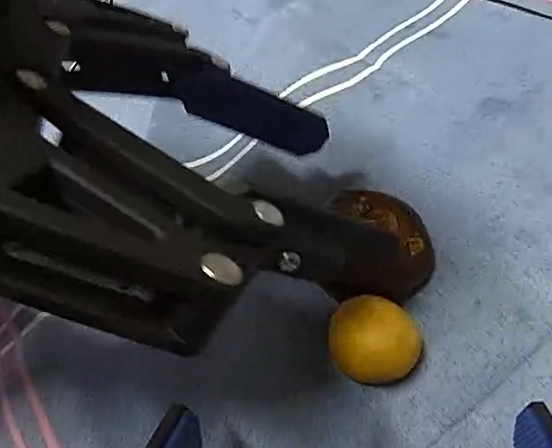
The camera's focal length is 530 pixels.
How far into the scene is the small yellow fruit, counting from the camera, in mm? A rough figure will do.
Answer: 147 millimetres
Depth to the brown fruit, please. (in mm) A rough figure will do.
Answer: 143 millimetres
